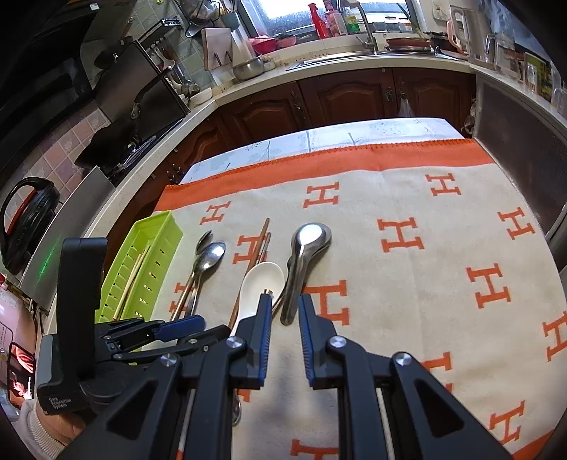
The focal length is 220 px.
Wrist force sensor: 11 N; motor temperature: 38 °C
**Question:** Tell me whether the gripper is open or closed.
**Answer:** The gripper is open, with a gap between its two black fingers.

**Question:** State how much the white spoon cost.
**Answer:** I can't tell what the white spoon cost from a photo.

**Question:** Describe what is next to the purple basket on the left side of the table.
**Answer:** The basket on the left side of the table is actually green, not purple, and there are spoons next to it.

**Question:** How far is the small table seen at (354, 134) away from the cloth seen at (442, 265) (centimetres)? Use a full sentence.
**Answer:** The distance of the small table seen at (354, 134) from the cloth seen at (442, 265) is about 31.6cm.

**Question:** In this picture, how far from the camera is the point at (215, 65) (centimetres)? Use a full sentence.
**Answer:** The point at (215, 65) appears at a camera distance of 73.9cm.

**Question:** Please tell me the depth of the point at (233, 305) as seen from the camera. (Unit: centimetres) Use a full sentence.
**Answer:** The range from the camera to the point at (233, 305) is 22.4cm.

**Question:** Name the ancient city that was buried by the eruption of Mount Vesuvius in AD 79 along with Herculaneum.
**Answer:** Pompeii

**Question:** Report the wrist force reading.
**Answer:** 11 N

